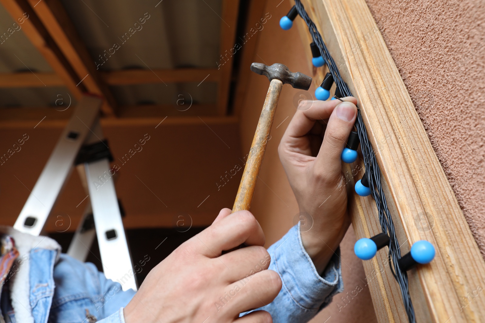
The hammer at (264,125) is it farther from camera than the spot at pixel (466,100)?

yep

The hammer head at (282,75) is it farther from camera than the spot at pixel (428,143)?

yep

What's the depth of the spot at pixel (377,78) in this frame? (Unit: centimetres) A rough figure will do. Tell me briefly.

From the lens, the spot at pixel (377,78) is about 53 cm away.

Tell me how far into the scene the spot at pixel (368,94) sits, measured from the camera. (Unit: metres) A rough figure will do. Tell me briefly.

The estimated depth of the spot at pixel (368,94) from the camera is 0.51 m.

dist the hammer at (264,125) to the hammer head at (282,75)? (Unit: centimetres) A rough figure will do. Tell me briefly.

The distance from the hammer at (264,125) to the hammer head at (282,75) is 8 cm.

